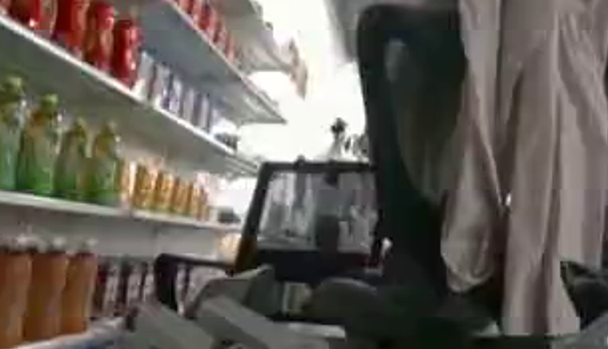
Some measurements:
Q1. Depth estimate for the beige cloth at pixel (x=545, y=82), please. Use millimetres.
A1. 443 millimetres.

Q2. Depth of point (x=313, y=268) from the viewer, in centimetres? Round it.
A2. Approximately 109 centimetres.

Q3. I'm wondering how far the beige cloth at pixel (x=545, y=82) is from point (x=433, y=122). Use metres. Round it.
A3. Approximately 0.09 metres.

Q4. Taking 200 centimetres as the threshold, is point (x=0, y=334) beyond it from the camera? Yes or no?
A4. No

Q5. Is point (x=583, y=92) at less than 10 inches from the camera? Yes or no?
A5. No

